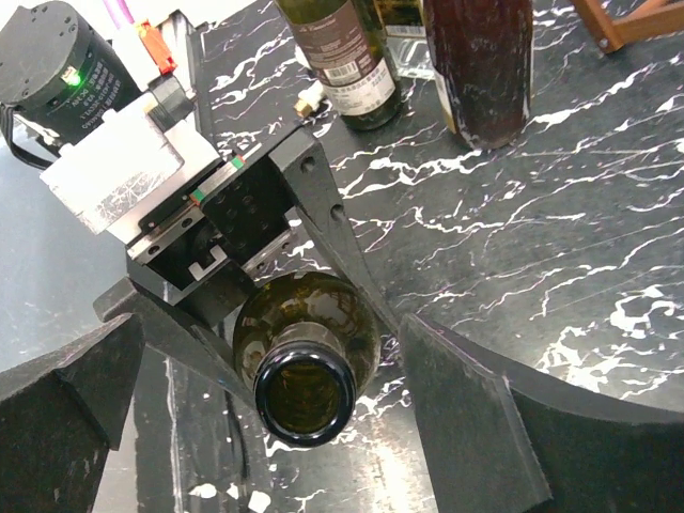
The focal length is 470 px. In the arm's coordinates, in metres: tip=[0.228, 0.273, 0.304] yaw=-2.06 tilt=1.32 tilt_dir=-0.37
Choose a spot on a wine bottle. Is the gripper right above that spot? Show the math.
Wine bottle: at (335, 27)
Where the gripper would land: (297, 336)
Error right in the image ≈ -0.003 m
Error up in the image ≈ 0.285 m
Image right, in the arm's axes = (cos(yaw), sin(yaw)) = (cos(-2.06), sin(-2.06)) = (-0.470, -0.883)
Image up, in the arm's axes = (-sin(yaw), cos(yaw)) = (0.883, -0.470)
Move = error right · image right + error up · image up = -0.003 · (-0.470, -0.883) + 0.285 · (0.883, -0.470) = (0.253, -0.131) m
Goal = tip + move = (0.228, 0.273) + (0.253, -0.131) = (0.481, 0.142) m
Distance to move = √(0.253² + (-0.131)²) = 0.285 m
Lined up (within 0.02 m)? 0.285 ≥ 0.02, so no
